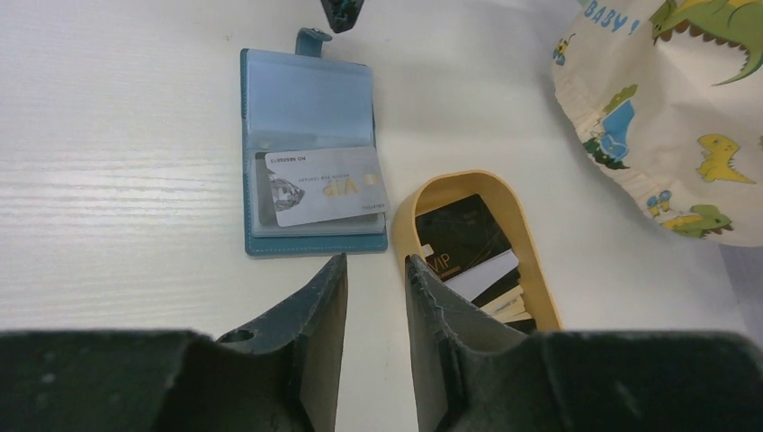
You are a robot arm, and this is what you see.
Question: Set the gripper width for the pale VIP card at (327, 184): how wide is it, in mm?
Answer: The pale VIP card at (327, 184): about 53 millimetres.

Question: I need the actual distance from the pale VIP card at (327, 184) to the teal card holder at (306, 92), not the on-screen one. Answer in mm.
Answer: Somewhere around 74 millimetres.

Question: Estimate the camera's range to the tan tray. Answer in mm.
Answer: It's about 311 millimetres away.

